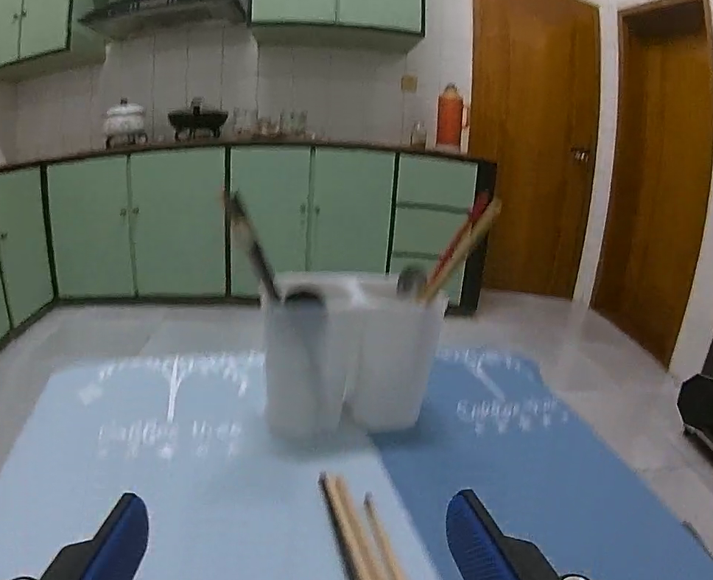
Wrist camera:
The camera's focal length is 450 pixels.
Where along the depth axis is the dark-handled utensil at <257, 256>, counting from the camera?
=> Approx. 30.2 cm.
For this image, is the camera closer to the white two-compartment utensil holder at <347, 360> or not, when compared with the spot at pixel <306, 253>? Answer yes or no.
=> Yes.
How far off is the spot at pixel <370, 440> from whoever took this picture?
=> Approx. 37.8 cm.
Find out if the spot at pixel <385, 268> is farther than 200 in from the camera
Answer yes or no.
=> No.
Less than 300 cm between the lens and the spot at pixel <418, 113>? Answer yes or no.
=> Yes.
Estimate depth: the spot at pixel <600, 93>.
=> Approx. 244.0 cm.
